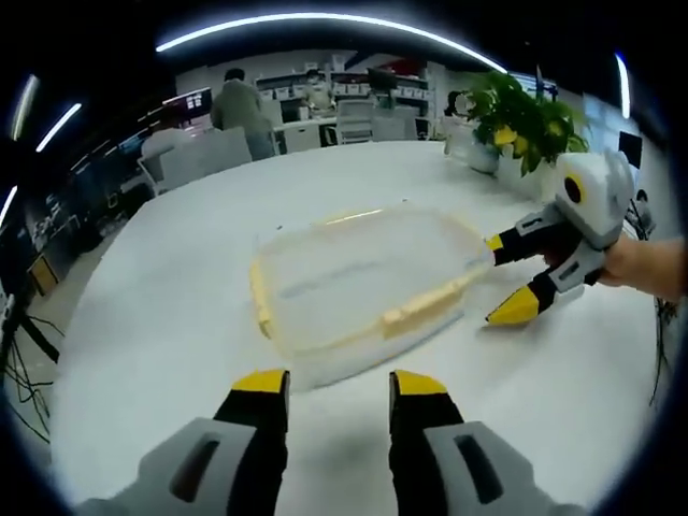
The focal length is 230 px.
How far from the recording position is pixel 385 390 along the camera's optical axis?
151 mm

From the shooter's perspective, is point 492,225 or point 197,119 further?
point 197,119

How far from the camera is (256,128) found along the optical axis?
1849 millimetres

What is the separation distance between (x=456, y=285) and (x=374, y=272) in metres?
0.11

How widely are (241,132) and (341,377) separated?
1204 millimetres

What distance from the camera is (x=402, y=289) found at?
0.23 meters

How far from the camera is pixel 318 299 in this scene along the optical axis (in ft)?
0.74

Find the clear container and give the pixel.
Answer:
[360, 290]

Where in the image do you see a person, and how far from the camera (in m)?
[239,108], 1.649 m

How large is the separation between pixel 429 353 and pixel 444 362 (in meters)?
0.02

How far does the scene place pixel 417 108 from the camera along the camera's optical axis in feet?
15.31

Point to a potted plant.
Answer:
(524,116)

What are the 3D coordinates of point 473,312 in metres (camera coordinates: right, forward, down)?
(0.134, 0.198, 0.046)

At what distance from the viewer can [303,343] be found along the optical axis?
0.18 metres

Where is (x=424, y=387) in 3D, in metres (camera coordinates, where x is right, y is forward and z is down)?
(0.038, 0.089, 0.056)

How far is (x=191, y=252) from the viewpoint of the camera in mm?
311

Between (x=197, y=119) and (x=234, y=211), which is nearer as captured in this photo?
(x=234, y=211)

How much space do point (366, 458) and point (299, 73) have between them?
587.7 centimetres

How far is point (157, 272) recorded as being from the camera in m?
0.28

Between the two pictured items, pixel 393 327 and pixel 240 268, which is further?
pixel 240 268
